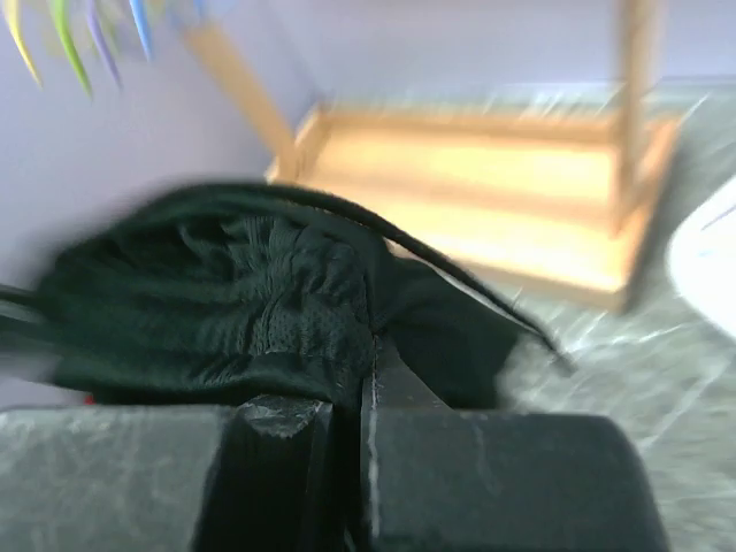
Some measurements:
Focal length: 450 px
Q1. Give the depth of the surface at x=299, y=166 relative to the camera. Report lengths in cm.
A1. 78.5

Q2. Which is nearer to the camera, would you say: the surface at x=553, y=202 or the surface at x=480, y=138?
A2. surface at x=553, y=202

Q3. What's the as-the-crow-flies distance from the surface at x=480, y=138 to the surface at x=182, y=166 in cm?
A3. 47.4

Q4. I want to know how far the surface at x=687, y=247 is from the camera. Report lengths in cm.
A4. 38.6

